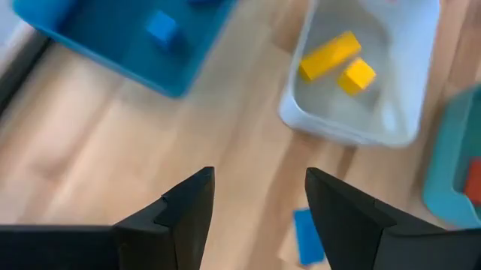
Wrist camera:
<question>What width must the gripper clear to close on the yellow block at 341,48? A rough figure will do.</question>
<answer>3 cm.</answer>
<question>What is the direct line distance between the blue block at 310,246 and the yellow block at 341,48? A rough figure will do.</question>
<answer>26 cm.</answer>
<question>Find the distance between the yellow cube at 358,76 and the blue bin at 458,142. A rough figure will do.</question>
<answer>14 cm.</answer>
